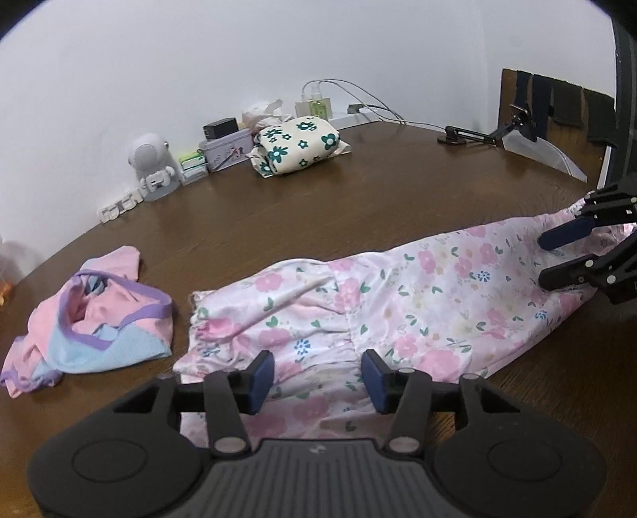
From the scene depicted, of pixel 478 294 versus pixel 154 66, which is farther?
pixel 154 66

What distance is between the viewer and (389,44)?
0.619 m

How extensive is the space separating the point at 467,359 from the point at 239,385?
0.120 meters

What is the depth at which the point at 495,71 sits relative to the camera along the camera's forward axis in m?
0.829

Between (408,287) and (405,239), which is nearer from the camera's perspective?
(408,287)

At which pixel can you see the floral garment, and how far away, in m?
(398, 302), 0.185 m

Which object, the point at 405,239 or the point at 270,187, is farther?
the point at 270,187

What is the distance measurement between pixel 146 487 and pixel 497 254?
0.780 ft

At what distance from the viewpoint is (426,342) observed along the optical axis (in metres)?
0.167

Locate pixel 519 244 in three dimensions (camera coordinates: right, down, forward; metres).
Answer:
(0.161, -0.036, 0.202)

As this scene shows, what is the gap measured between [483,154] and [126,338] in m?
0.566

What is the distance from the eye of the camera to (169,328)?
0.216 metres

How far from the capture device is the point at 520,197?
0.305 metres

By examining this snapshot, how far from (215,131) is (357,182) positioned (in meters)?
0.333

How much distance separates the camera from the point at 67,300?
0.219m

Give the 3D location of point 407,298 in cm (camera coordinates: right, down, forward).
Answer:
(5.5, 0.6, 18.6)

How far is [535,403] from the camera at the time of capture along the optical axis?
0.433ft

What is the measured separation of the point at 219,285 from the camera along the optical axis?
0.262m
